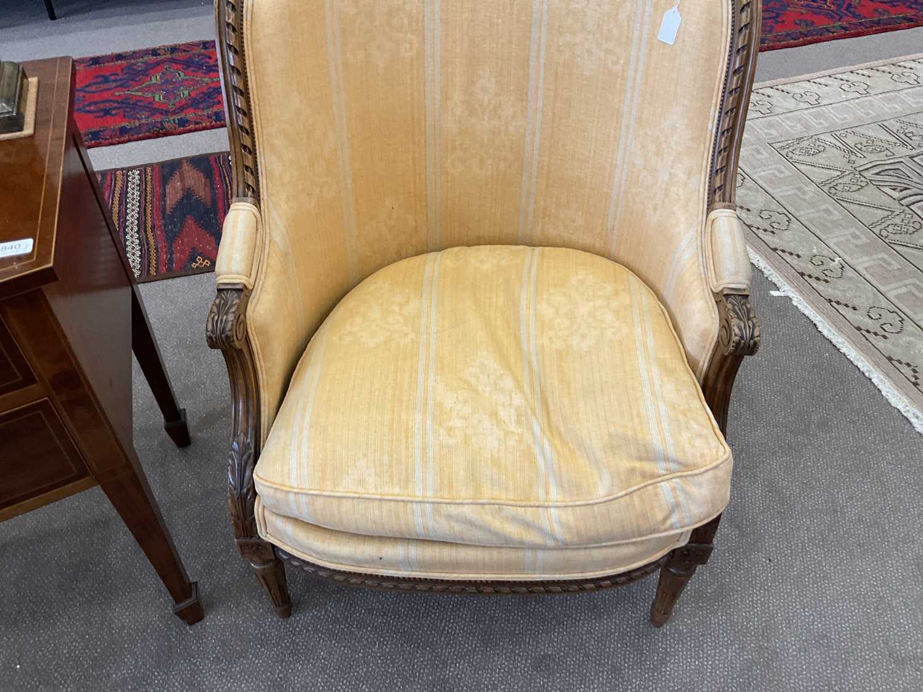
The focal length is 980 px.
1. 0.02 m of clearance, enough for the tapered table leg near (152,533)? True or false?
False.
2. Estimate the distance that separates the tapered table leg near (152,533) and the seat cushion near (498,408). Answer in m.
0.48
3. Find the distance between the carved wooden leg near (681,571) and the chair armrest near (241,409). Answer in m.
0.59
